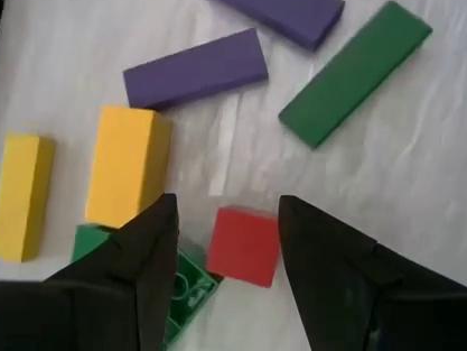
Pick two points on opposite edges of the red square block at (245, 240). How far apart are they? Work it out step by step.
Physical size: about 3.2 cm
Edge pixels: (237, 279), (252, 208)
Size in pixels = sqrt((252 - 237)^2 + (279 - 208)^2) = 73 px
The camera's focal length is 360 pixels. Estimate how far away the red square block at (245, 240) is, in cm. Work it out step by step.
Distance from the camera = focal length * physical size / size in pixels = 360 * 3.2 / 73 = 15.8 cm
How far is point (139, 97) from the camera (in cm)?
20.0
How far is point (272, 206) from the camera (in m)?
0.19
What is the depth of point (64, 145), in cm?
22.8
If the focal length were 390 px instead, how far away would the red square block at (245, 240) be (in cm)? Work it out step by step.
Distance from the camera = focal length * physical size / size in pixels = 390 * 3.2 / 73 = 17.1 cm
